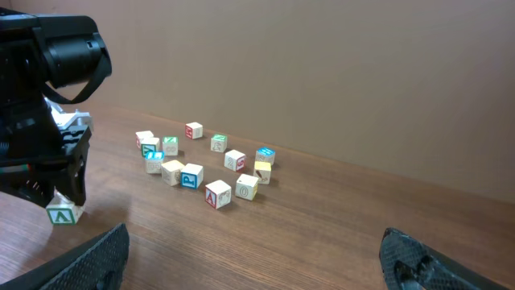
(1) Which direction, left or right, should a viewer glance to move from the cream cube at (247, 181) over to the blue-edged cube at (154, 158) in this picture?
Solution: Left.
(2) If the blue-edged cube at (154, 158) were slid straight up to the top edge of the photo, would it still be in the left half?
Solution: Yes.
